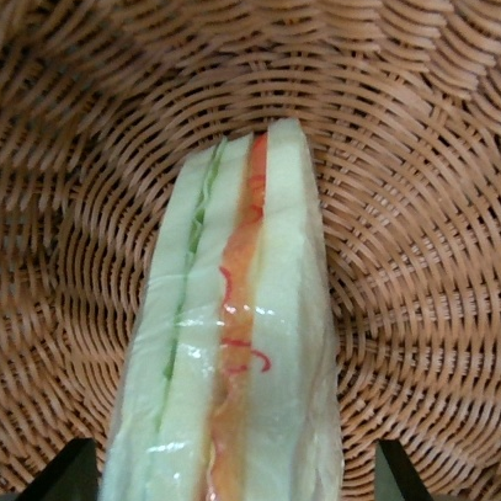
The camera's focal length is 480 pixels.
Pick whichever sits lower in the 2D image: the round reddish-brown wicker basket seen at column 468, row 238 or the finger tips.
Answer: In the 2D image, the finger tips appear lower than the round reddish-brown wicker basket seen at column 468, row 238.
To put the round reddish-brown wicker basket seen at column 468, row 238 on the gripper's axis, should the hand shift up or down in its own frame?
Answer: The gripper should go up.
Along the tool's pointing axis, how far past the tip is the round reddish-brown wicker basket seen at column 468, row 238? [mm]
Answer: Roughly 24 millimeters.
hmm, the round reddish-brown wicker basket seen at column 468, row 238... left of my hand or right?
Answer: Confirmed: right.
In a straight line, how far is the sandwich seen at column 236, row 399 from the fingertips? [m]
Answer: About 0.049 meters straight-line.
